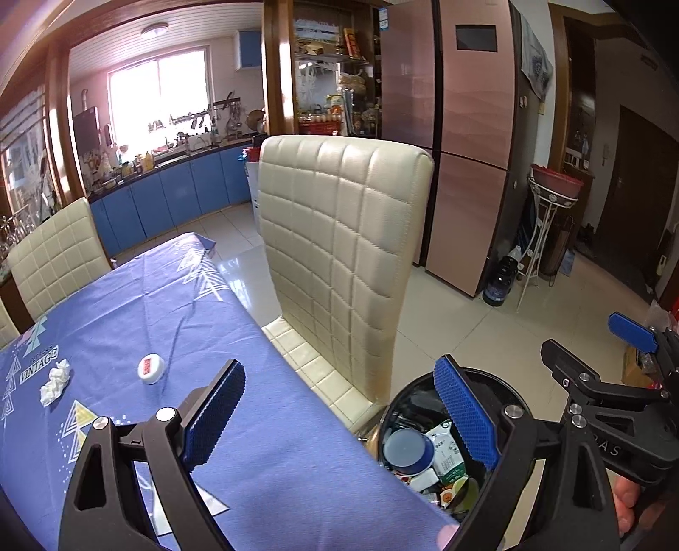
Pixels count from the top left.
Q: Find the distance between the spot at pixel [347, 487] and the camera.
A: Approximately 17.2 cm
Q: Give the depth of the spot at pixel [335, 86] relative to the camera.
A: Approximately 169.2 cm
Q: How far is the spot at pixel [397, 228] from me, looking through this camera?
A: Approximately 29.5 cm
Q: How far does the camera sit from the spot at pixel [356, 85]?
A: Approximately 160.6 cm
